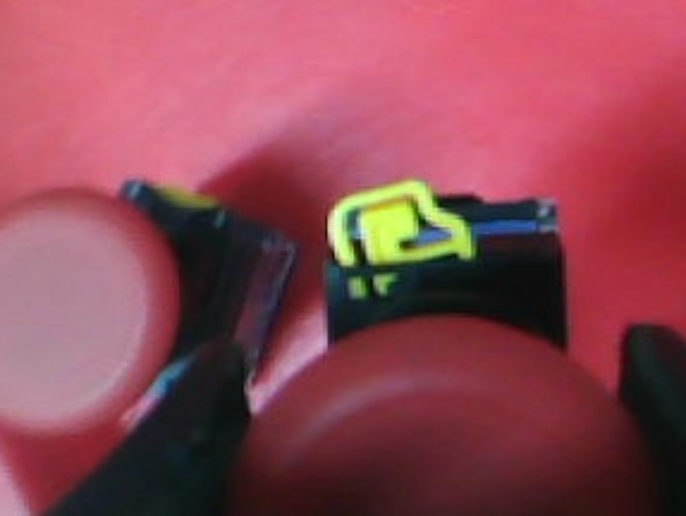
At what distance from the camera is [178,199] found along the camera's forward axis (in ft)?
0.748

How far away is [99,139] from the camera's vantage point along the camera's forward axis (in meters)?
0.275

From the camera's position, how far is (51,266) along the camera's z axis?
194 mm

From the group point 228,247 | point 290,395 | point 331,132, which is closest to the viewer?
point 290,395

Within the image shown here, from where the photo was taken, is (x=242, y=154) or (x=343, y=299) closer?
(x=343, y=299)

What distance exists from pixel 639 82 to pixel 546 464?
0.170 meters

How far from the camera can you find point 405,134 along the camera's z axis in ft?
0.843

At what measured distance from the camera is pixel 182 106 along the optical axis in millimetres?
270

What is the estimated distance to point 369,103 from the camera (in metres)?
0.259

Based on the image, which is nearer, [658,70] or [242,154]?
[658,70]

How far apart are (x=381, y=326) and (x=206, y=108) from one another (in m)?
0.177

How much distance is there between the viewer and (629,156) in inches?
9.65

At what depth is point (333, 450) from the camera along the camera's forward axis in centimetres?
9.2

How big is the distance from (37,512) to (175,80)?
95mm

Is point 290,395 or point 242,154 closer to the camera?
point 290,395

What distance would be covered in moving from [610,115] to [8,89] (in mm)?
140

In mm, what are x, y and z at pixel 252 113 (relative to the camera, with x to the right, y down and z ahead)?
(-21, -33, 266)

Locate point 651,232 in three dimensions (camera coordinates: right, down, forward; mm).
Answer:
(64, -5, 244)

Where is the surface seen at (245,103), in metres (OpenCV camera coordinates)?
(-0.022, -0.035, 0.266)

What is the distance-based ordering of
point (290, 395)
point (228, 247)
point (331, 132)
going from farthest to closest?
point (331, 132) > point (228, 247) > point (290, 395)

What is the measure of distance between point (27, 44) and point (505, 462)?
218 mm

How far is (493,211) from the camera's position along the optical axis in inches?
4.35

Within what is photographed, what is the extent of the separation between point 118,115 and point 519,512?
20.1 cm
